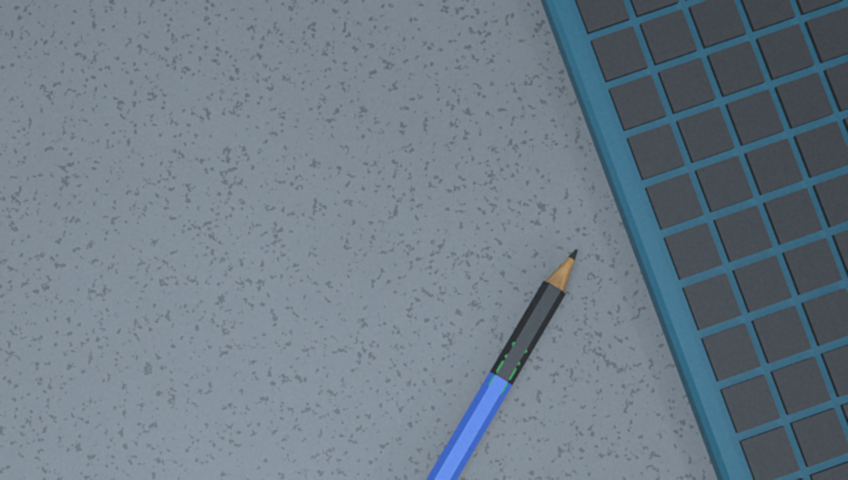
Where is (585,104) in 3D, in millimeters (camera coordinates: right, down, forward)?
(59, -49, 463)

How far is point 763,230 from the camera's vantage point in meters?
0.452

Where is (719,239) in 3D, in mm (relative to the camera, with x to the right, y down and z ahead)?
(106, 0, 455)

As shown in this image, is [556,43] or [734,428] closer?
[734,428]

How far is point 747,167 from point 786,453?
10.2cm

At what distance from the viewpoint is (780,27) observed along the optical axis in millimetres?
464

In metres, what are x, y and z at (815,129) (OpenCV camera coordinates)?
(0.140, -0.040, 0.457)

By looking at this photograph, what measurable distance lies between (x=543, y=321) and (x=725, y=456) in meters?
0.079

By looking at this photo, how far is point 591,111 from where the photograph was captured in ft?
1.513

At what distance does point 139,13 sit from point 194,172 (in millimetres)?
65

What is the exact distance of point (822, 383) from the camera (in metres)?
0.446

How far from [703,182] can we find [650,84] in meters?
0.040

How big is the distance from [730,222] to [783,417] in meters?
0.071

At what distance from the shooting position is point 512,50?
0.478 meters

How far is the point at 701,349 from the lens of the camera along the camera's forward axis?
1.478 ft

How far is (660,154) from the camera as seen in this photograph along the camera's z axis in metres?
0.456

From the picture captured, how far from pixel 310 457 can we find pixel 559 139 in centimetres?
14.8

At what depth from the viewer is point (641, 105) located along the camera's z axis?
0.458 meters

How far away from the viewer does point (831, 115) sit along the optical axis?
0.460 m
